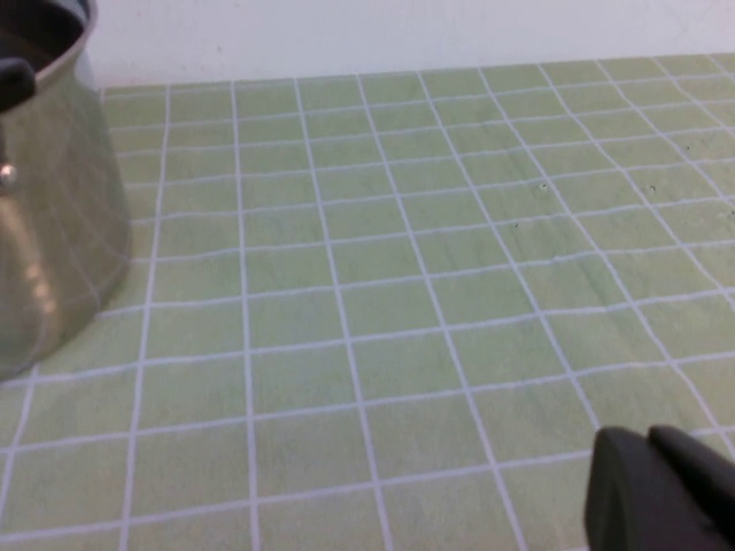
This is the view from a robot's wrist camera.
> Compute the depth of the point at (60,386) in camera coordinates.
314 millimeters
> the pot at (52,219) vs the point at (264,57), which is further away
The point at (264,57)
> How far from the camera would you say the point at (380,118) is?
499 millimeters
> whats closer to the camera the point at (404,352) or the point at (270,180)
The point at (404,352)
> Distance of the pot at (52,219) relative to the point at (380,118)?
265 millimeters
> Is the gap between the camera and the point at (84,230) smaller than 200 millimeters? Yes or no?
No
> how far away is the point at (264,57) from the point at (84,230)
261 millimeters
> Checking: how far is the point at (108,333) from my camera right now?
338 millimeters
